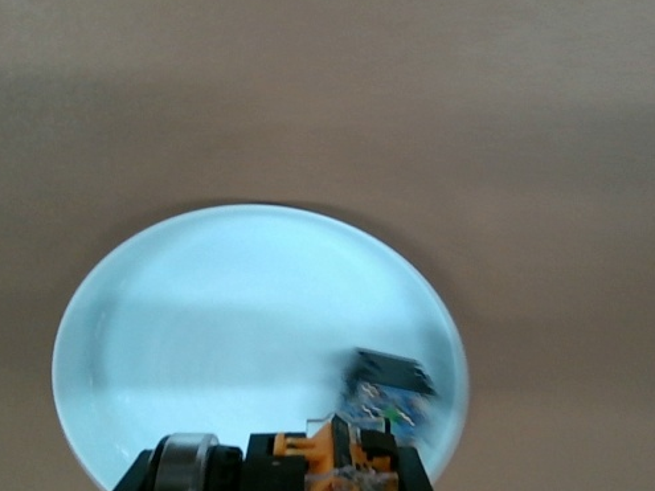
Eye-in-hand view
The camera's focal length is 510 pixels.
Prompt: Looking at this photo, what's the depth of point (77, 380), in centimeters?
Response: 22.8 centimeters

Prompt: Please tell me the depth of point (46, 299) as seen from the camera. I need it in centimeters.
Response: 22.8 centimeters

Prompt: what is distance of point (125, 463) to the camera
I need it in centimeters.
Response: 24.8 centimeters

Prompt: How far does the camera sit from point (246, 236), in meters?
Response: 0.219 meters

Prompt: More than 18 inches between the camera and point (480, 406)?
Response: no

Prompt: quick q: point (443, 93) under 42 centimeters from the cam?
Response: yes

